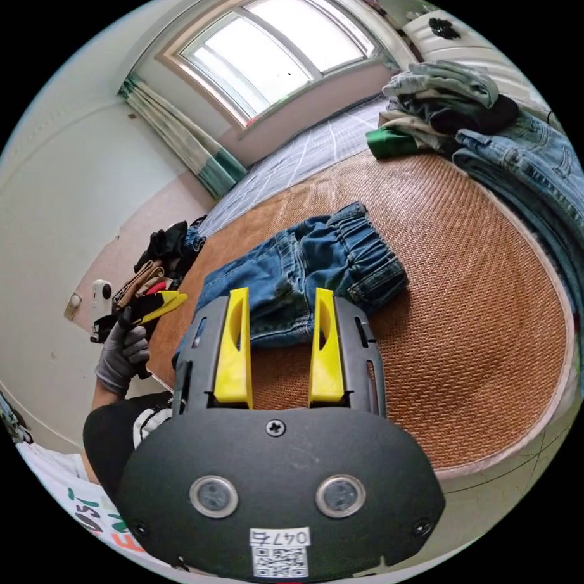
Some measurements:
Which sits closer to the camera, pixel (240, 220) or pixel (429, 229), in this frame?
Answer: Pixel (429, 229) is closer.
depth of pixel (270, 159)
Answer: Depth: 1433 mm.
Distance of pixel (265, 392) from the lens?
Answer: Around 220 mm.
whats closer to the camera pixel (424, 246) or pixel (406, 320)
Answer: Pixel (406, 320) sits closer.
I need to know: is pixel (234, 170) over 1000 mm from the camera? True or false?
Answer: True.
